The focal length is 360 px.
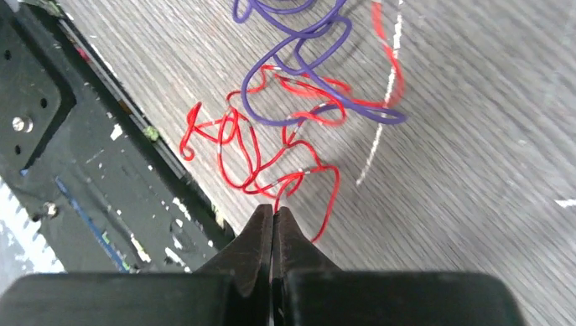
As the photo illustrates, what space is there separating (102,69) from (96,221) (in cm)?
8.9

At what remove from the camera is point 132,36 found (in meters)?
0.187

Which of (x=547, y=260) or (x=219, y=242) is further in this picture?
(x=219, y=242)

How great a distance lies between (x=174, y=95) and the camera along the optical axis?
0.182 m

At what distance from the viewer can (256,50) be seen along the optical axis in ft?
0.530

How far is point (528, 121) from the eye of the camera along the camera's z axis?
127 millimetres

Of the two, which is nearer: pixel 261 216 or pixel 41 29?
pixel 261 216

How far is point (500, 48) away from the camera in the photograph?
0.127 meters

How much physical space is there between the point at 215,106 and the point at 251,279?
11.7 centimetres

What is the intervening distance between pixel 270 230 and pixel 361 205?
53 millimetres

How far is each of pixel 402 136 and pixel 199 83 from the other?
0.097 metres

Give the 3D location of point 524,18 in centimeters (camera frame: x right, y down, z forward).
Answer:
(8.0, -4.9, 12.4)

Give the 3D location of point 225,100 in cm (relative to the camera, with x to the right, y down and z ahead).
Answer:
(-3.0, -2.9, 17.1)

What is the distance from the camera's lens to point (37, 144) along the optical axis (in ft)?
0.699

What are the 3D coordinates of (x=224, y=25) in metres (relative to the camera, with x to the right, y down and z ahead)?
(-0.029, -0.063, 0.166)

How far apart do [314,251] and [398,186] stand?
0.213ft

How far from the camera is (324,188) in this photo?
0.518 ft

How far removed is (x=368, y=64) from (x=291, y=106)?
0.120 ft

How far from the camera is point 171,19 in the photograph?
0.580 feet

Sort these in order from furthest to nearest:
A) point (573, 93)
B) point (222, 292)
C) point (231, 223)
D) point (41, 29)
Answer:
point (41, 29), point (231, 223), point (573, 93), point (222, 292)

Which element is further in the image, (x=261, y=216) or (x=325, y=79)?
(x=325, y=79)

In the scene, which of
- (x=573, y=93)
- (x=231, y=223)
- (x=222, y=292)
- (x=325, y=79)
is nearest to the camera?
(x=222, y=292)

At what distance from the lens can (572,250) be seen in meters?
0.127
